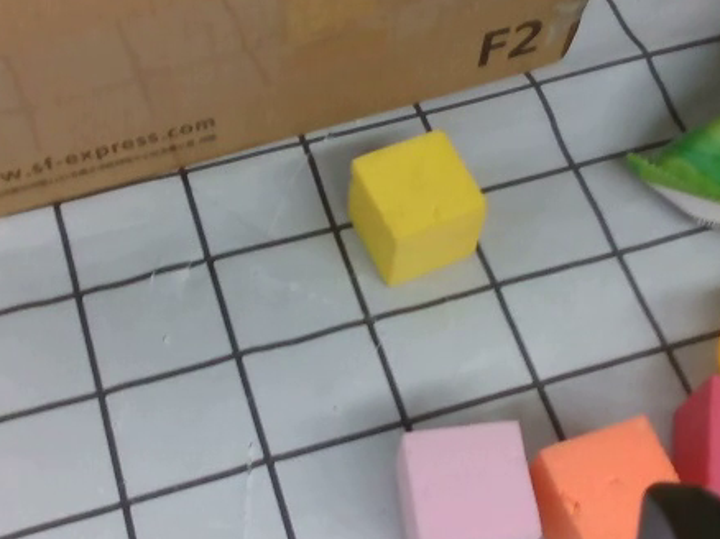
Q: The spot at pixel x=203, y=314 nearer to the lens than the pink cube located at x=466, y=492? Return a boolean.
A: False
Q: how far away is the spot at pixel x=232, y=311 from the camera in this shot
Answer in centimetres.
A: 36.6
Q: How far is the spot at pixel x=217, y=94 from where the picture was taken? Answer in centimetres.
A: 35.8
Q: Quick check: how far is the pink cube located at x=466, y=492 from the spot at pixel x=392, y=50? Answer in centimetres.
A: 16.9
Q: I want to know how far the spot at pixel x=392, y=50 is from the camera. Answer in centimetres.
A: 37.5
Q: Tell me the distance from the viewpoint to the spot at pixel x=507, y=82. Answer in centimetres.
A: 42.4
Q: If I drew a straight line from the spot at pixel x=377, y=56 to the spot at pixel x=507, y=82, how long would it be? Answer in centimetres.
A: 7.5
